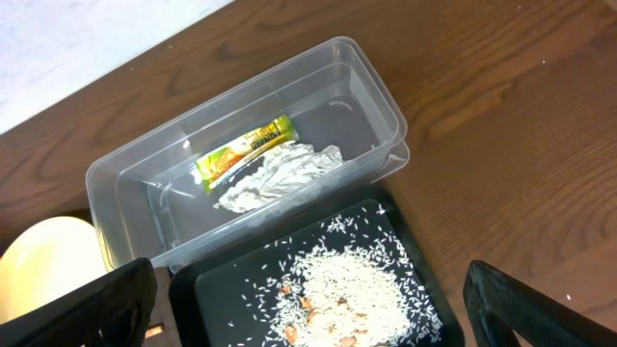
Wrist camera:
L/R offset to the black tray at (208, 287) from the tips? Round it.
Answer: 12cm left
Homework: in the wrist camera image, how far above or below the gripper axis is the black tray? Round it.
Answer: 21cm down
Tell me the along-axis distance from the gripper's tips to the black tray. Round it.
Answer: 21cm
